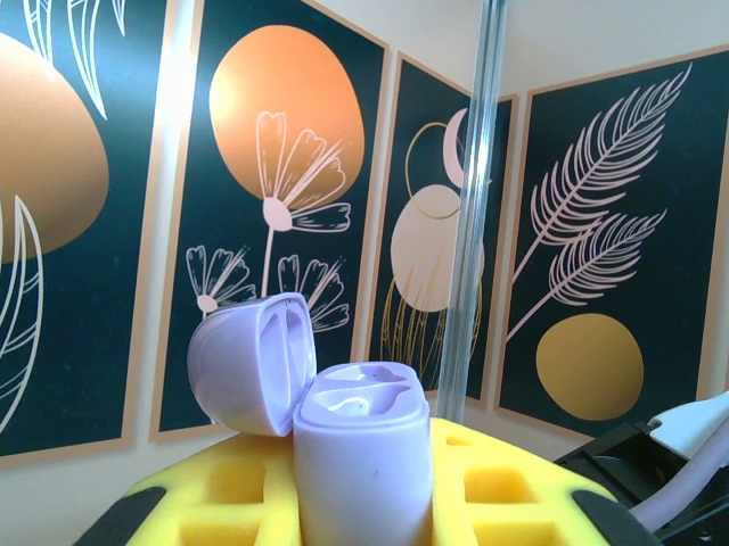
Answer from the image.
[request] Camera distance of the open purple charging case at pixel (x=365, y=456)? A rough figure will do. Say it as you would aloud.
[reply] Sixty-five millimetres.
[request] Measure the open purple charging case at pixel (x=365, y=456) to the point at (x=591, y=77), straight line. A rough figure will do. Say it as you would aloud.
[reply] Nine hundred seven millimetres.
[request] Could you work out the distance between the point at (x=551, y=523) and the point at (x=136, y=60)? A rough figure will do. Say it as you would aloud.
[reply] Six hundred one millimetres.
[request] Give the depth of the point at (x=591, y=77) relative to the camera. A rough figure will do. Say it as you would aloud.
[reply] Seven hundred eighty-five millimetres.
